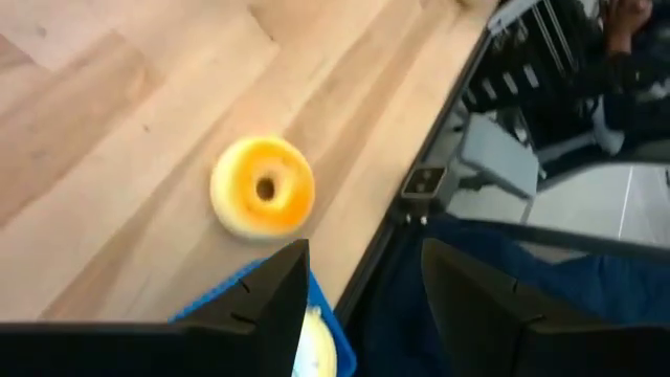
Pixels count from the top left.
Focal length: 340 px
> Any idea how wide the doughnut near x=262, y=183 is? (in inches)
3.1in
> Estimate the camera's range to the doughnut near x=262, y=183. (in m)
0.259m
